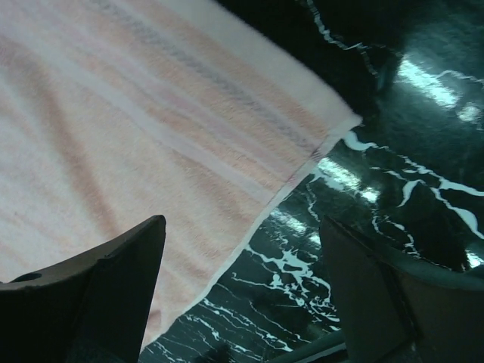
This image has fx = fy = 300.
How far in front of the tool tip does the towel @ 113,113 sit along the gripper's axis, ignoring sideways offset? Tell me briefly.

Roughly 10.2 cm.

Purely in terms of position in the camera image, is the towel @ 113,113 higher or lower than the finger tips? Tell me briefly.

In the camera image, the towel @ 113,113 appears higher than the finger tips.

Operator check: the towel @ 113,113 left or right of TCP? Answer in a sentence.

That's left.

